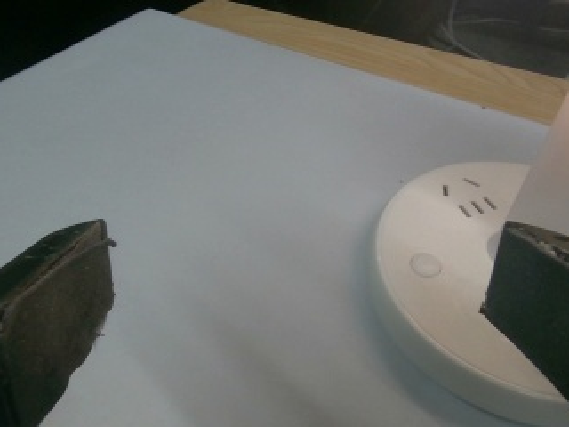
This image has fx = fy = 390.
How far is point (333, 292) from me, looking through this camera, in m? 0.192
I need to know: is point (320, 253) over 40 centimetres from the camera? No.
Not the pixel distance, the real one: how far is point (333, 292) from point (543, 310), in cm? 11.9
